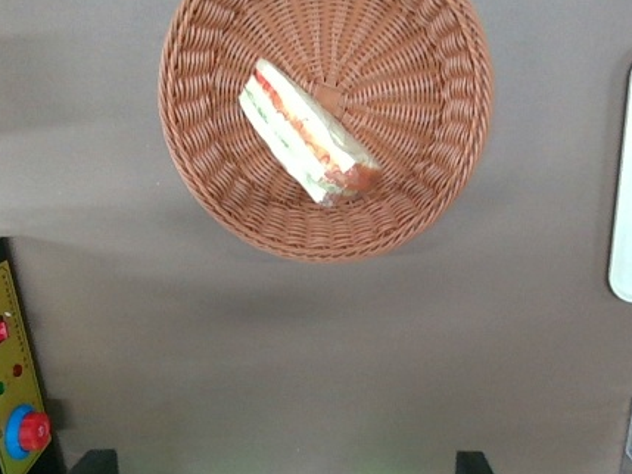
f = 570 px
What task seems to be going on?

Moving food into or out of a container

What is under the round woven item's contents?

The round woven item is resting on a grey surface.

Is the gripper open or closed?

Open

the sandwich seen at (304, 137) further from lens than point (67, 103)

no

